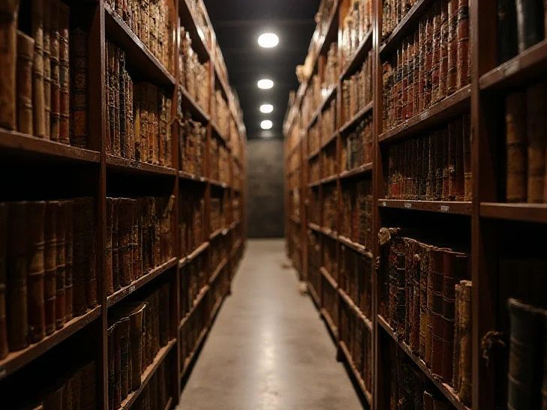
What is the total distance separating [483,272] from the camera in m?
0.99

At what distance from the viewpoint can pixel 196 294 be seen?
2980mm

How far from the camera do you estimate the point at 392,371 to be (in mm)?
1859

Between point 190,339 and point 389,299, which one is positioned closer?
point 389,299

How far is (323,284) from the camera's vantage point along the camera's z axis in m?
3.93

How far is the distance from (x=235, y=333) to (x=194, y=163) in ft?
5.06

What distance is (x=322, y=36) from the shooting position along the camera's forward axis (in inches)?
140

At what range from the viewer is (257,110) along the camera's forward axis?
9969mm

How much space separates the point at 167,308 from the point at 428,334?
1.34 meters

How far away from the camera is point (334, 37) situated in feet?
11.2

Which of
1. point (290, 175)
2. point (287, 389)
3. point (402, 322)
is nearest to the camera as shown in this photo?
point (402, 322)

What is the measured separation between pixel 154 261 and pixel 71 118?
2.77ft

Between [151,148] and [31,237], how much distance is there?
101cm

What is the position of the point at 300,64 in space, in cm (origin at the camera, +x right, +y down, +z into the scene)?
(44, -230, 671)

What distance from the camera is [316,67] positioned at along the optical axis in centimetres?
418

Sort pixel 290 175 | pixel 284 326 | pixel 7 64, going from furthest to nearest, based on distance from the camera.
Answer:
1. pixel 290 175
2. pixel 284 326
3. pixel 7 64

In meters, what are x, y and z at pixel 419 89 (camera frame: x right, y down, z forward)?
(0.53, -0.42, 1.50)

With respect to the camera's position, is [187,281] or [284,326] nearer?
[187,281]

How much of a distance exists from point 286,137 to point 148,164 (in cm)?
742

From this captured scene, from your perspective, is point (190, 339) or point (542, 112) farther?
point (190, 339)

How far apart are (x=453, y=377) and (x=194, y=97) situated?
2.40 meters

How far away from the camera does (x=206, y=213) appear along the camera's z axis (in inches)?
133

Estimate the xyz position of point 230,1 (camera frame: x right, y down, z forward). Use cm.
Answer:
(-49, -234, 472)
